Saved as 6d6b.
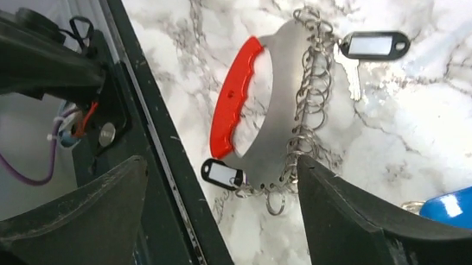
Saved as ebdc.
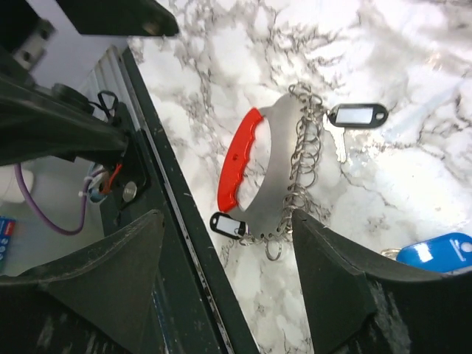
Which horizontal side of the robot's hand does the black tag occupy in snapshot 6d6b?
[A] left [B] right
[B]
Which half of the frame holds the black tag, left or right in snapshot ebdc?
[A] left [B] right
[B]
